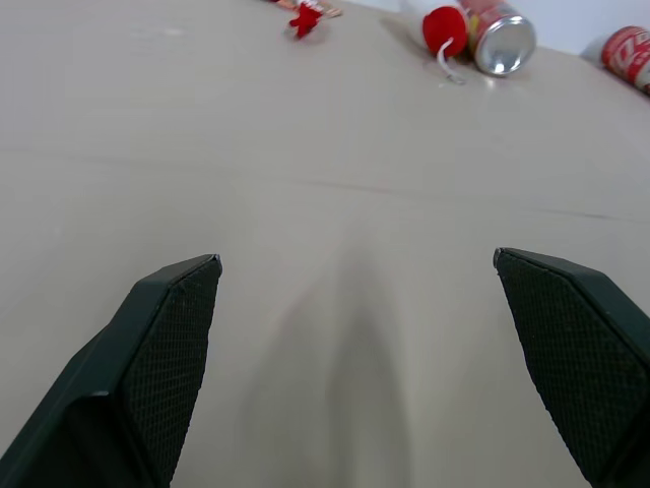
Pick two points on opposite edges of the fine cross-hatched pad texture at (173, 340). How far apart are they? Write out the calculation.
Real span ≈ 3.4 cm
Edge pixels: (142, 446), (194, 271)
Span in the image = √((194 − 142)² + (446 − 271)²) = 183 px
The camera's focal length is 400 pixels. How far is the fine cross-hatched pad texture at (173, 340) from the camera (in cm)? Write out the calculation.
Depth = focal length × real span ÷ span in the image = 400 × 3.4 ÷ 183 = 7.4 cm
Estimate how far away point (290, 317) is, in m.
0.146
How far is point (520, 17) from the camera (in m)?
0.362
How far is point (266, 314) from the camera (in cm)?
14.3
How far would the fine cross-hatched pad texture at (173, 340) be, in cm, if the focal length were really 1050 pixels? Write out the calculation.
Depth = focal length × real span ÷ span in the image = 1050 × 3.4 ÷ 183 = 19.5 cm
